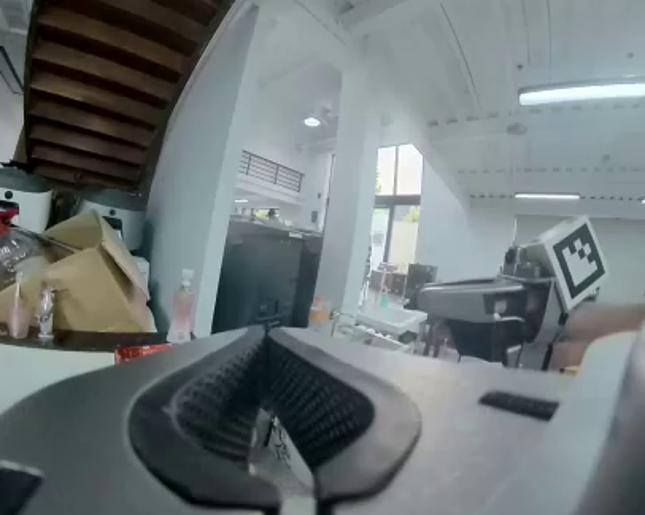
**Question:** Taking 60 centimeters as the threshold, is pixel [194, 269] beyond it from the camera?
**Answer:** yes

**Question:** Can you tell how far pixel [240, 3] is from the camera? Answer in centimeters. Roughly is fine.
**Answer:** Approximately 116 centimeters.

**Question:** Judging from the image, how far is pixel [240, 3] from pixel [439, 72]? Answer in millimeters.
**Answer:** Around 1879 millimeters, point to point.

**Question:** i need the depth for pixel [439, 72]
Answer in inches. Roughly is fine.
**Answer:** Around 71 inches.

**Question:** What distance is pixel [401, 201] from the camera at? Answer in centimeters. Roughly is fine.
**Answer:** 613 centimeters or so.

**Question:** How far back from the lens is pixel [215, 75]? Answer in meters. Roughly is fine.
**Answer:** I'd estimate 1.28 meters.

